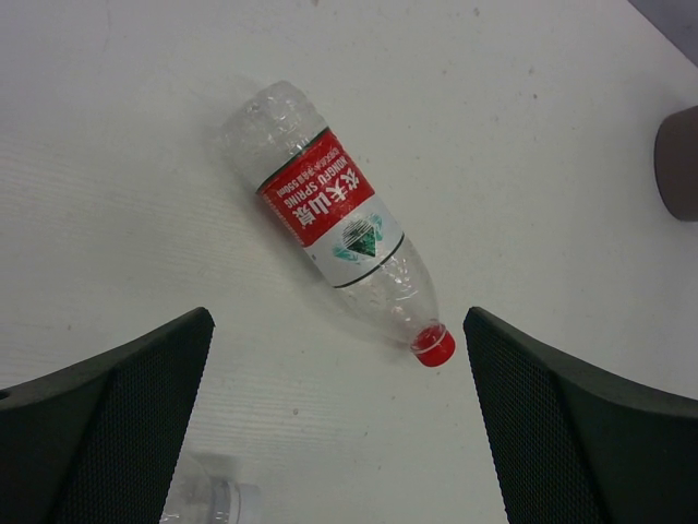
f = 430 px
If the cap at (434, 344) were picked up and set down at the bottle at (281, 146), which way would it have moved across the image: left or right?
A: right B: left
B
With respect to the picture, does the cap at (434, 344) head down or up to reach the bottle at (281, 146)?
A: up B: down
A
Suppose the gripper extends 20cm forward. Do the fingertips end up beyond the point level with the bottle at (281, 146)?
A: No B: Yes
B
